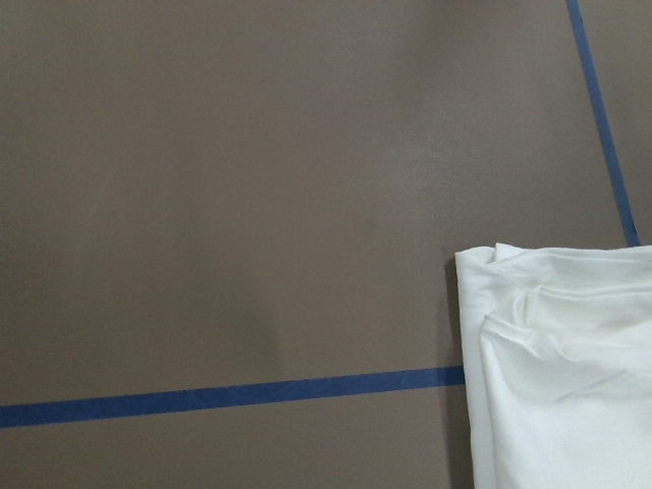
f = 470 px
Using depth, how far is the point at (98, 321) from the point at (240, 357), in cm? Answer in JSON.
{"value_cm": 7.4}

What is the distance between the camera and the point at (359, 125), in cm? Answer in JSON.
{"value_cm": 29.3}

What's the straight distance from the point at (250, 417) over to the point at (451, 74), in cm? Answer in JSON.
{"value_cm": 24.7}

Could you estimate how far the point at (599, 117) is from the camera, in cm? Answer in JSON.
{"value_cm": 32.9}

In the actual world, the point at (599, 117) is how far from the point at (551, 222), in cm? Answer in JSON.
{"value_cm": 9.4}

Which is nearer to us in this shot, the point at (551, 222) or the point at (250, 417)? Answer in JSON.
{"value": "point at (250, 417)"}

